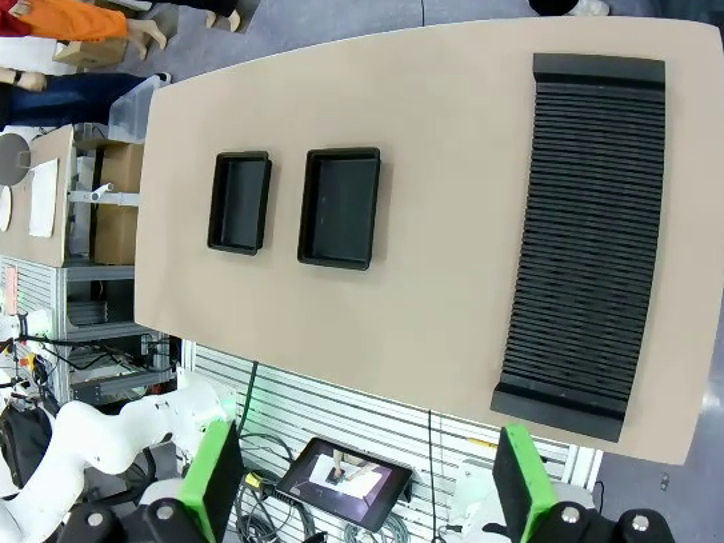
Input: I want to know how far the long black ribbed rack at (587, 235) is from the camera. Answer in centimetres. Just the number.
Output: 55.9
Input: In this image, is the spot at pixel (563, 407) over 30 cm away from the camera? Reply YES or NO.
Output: YES
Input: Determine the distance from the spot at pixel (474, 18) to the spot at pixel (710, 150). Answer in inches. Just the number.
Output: 50.6
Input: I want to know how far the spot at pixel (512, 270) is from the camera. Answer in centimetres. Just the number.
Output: 63.4
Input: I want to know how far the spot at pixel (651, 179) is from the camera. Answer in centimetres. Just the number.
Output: 51.3
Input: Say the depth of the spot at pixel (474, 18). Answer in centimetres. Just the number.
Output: 152.2
